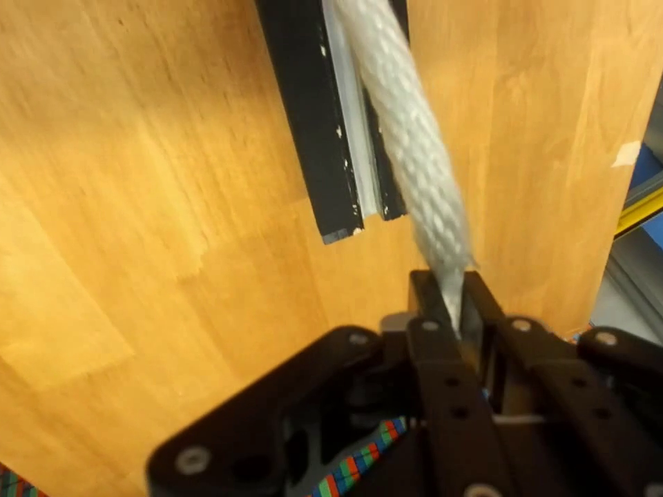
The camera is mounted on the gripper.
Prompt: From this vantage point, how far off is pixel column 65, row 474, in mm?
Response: 478

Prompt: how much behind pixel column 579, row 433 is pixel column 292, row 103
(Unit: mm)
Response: 173

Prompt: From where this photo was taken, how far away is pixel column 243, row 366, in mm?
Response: 457

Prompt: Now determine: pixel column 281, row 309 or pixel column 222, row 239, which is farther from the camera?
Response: pixel column 281, row 309

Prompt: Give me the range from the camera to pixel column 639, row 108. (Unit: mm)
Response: 398

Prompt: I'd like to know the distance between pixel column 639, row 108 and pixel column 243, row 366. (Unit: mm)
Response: 397

